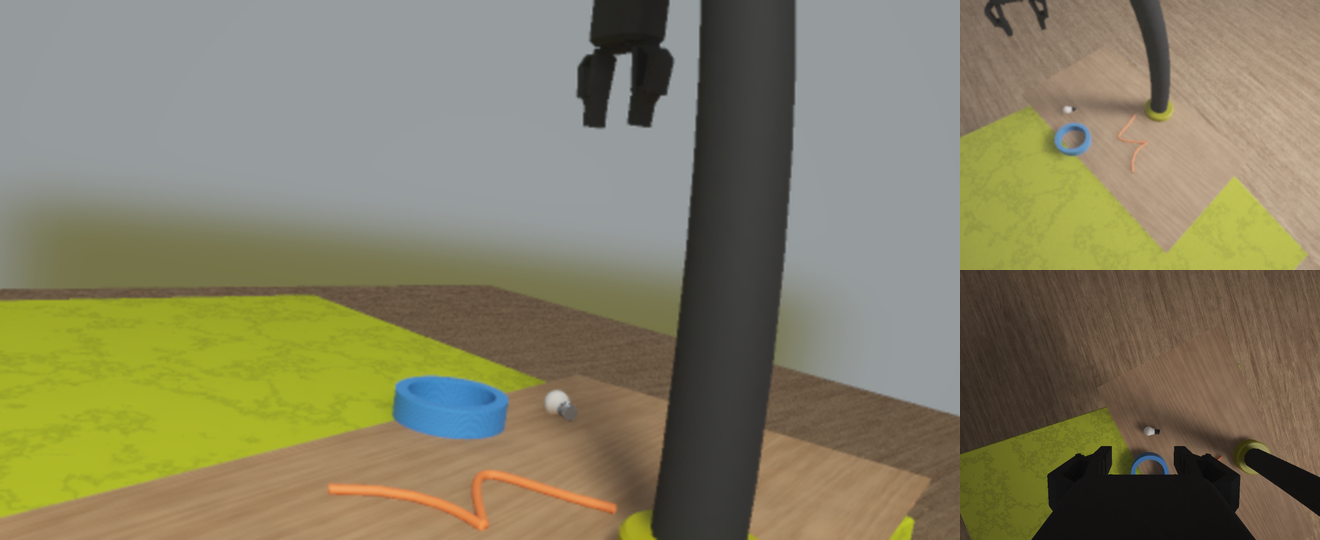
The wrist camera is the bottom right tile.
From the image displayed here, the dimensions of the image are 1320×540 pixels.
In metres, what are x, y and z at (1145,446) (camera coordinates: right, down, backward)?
(0.014, 0.111, -0.433)

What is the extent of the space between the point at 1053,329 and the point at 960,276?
724 mm

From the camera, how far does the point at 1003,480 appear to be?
436 mm

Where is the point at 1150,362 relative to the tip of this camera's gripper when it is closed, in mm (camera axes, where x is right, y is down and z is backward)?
(26, -162, -260)

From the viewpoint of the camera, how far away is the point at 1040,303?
1.135 meters

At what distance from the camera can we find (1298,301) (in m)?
1.162

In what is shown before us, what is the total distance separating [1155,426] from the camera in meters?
0.430

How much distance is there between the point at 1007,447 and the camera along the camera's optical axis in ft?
1.412

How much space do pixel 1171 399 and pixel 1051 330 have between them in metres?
1.142

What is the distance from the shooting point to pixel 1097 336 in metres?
1.156

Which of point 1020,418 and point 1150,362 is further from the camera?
point 1020,418

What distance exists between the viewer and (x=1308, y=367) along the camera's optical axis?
1.195 m

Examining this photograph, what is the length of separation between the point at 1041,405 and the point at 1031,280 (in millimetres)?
874

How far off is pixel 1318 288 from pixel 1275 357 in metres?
0.563

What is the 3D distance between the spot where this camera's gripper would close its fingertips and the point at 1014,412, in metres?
1.381

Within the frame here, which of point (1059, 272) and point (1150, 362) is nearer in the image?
point (1150, 362)

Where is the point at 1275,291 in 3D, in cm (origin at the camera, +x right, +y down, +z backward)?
(97.0, -81.3, -115.4)

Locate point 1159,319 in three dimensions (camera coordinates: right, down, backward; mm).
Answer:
(135, -615, -1155)

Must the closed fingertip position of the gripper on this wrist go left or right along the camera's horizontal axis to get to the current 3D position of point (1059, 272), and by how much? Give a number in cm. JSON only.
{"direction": "left", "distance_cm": 56.2}

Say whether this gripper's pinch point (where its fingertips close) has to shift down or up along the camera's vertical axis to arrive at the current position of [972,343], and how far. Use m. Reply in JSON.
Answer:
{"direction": "up", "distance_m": 0.484}

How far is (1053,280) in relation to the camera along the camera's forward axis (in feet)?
3.694

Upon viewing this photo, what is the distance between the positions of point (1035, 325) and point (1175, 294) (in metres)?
1.016

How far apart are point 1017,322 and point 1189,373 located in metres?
1.327

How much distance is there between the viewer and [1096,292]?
1.136 metres
